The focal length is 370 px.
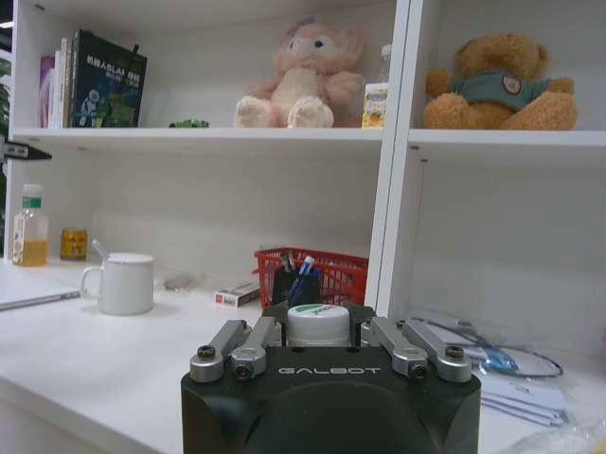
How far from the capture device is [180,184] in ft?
3.388

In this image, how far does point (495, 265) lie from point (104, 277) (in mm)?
720

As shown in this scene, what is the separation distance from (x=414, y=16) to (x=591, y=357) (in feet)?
2.149

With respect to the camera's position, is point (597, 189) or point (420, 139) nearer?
point (420, 139)

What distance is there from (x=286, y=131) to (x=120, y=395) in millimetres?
448

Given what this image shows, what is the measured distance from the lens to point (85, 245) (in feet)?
3.424

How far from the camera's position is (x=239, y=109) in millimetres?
680

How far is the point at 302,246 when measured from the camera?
2.899 feet

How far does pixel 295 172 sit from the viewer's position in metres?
0.885

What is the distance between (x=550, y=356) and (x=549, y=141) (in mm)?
392

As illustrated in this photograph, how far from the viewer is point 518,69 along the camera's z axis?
0.611m

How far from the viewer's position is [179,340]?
1.829 feet

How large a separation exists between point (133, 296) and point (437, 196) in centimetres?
61.3

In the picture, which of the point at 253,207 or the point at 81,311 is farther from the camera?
the point at 253,207

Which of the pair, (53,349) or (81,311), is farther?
(81,311)

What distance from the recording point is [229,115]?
95.6 cm

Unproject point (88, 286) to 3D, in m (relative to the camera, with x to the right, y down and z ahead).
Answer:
(-0.464, 0.124, 0.817)

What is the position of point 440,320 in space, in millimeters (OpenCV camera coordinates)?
(271, 171, 702)

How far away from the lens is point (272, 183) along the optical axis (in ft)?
2.994

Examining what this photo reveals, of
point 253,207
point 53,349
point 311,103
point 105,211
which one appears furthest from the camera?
point 105,211

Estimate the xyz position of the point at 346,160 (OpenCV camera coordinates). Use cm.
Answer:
(10.6, -15.5, 82.1)

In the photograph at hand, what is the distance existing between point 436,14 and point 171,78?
70.9 cm

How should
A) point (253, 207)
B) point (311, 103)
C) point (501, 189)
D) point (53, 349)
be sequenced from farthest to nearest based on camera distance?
point (253, 207)
point (501, 189)
point (311, 103)
point (53, 349)
